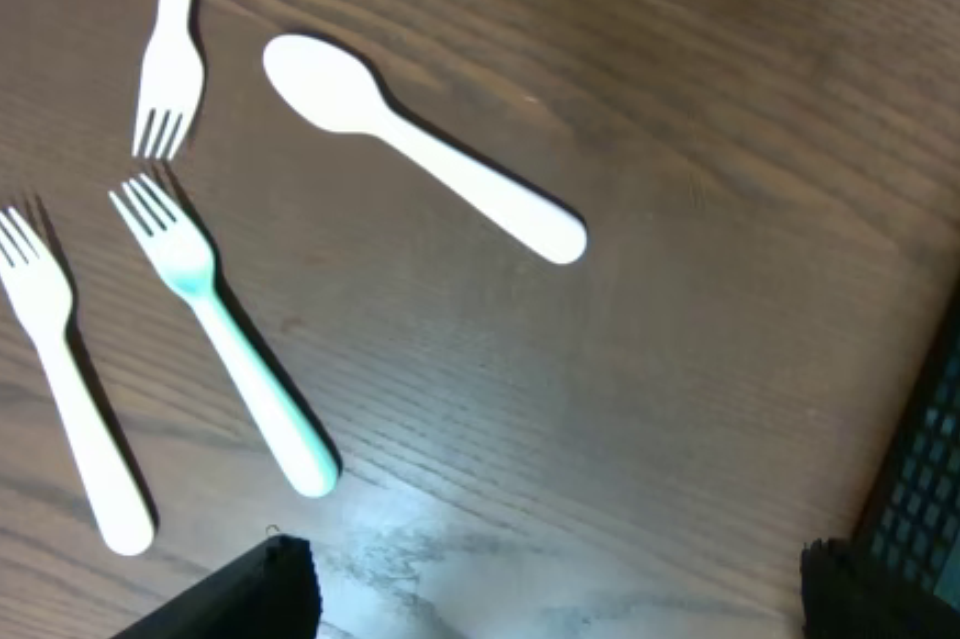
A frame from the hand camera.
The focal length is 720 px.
If the image is rotated 180 degrees, which side of the white fork seen at (31, 275) does the large white spoon seen at (319, 77) end up on: right or left?
=> Left.
If columns are counted from the image's left edge, is the large white spoon seen at (319, 77)'s column number minus the white fork seen at (31, 275)'s negative or positive?
=> Positive.
